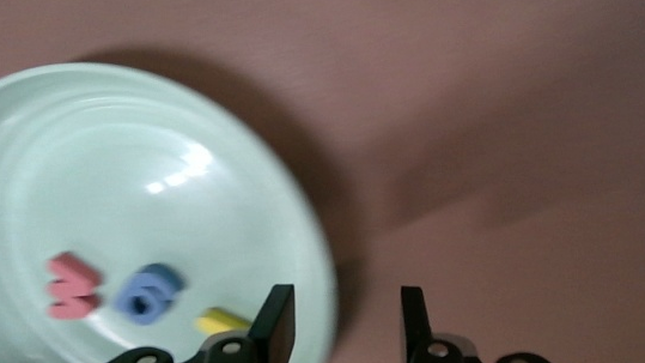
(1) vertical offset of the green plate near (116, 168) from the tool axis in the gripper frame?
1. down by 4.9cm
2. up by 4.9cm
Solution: 2.
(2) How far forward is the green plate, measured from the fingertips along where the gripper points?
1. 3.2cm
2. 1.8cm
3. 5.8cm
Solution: 3.
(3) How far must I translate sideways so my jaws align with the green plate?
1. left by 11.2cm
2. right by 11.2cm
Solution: 1.
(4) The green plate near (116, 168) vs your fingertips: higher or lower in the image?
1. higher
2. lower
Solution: 1.
